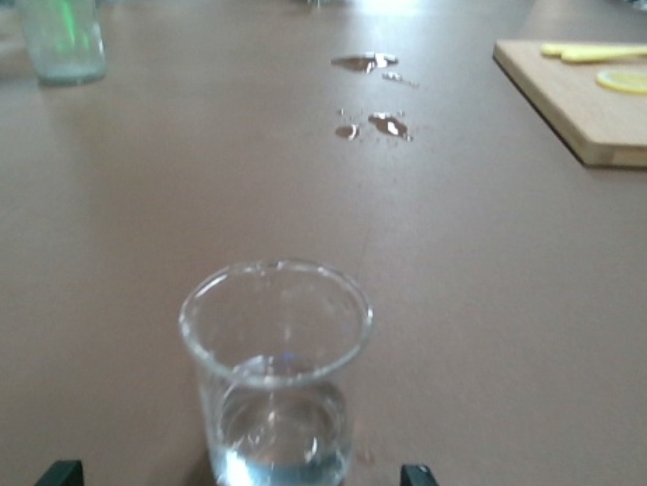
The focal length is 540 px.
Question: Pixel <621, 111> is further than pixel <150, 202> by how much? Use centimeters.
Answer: about 11.6 cm

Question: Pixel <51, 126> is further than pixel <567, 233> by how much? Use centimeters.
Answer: about 12.1 cm

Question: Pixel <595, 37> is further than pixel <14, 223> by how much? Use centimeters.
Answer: about 47.5 cm

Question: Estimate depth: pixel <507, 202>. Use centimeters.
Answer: about 33.1 cm

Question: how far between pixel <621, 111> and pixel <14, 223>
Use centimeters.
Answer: about 42.9 cm

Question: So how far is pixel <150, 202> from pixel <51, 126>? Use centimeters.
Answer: about 17.1 cm

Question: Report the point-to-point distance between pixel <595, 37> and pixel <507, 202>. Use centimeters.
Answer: about 55.9 cm

